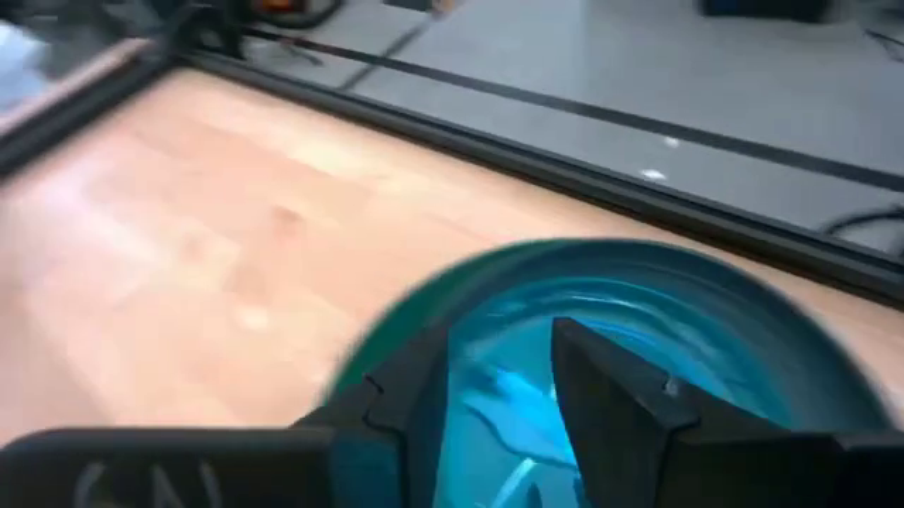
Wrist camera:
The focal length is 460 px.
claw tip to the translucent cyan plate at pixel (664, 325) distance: 5.1 inches
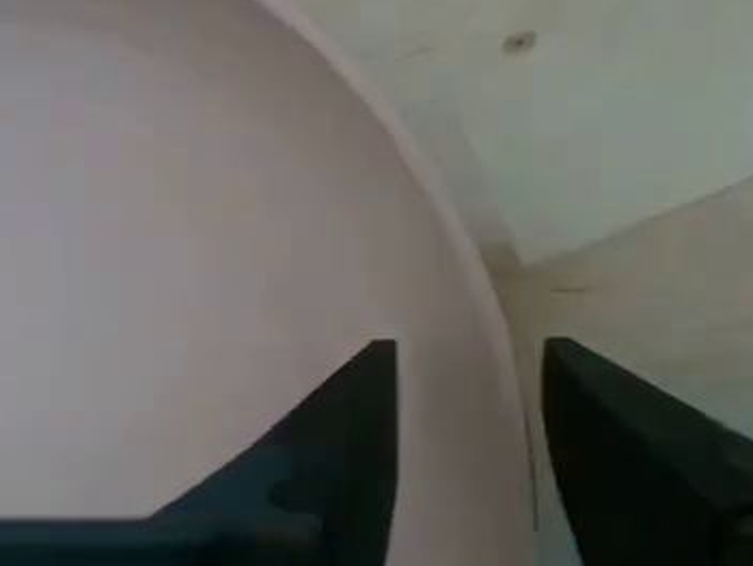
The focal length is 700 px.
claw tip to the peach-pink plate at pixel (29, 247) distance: 3.5 inches
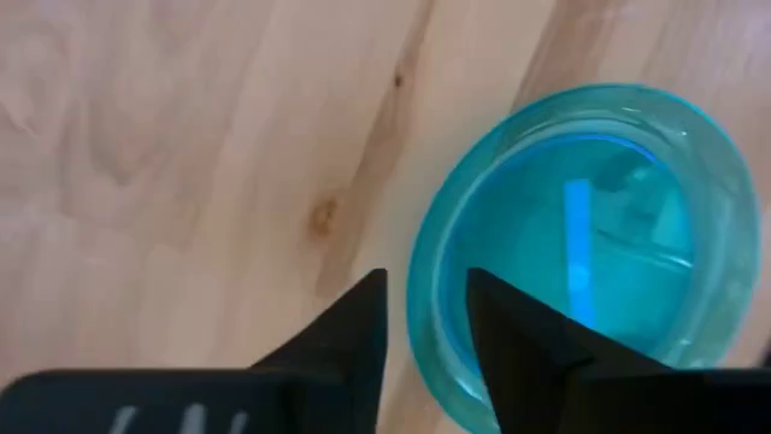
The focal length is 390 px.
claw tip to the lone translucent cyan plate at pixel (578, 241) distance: 3.8 inches
